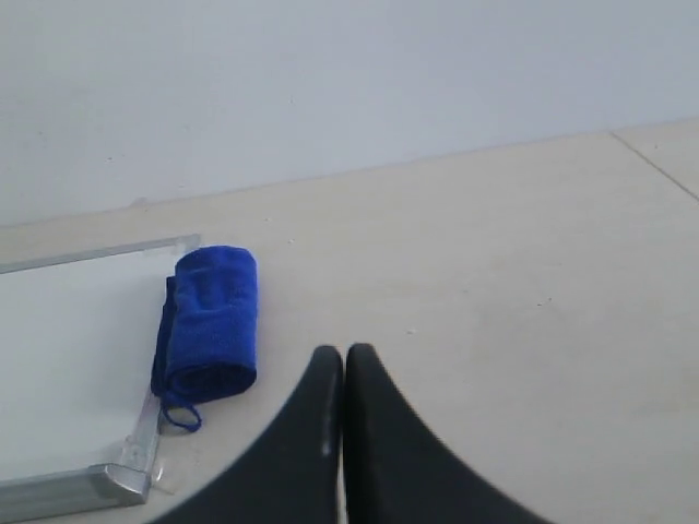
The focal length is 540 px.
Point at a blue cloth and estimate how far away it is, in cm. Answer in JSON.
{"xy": [211, 318], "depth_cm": 41.3}
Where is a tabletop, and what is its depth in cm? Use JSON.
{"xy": [656, 167], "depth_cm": 59.1}
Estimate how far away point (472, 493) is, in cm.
6.3
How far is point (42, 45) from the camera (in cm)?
56.4
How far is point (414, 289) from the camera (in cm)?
47.3
